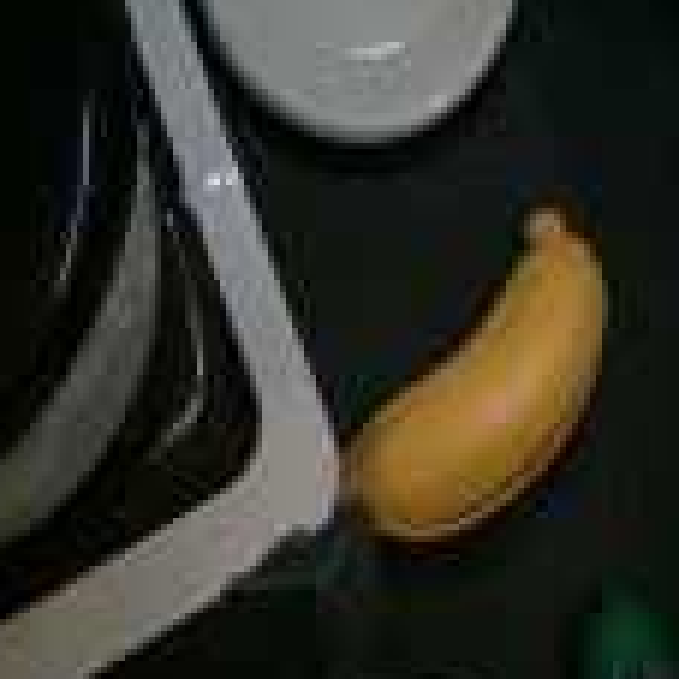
Between the spot at (294, 390) and the spot at (586, 169), what's closest to the camera?
Answer: the spot at (294, 390)
What depth does the camera see the spot at (86, 634) at?
Answer: 24.0 centimetres
How far are the spot at (616, 449) and the spot at (449, 437) from each other?
Answer: 6.1 centimetres
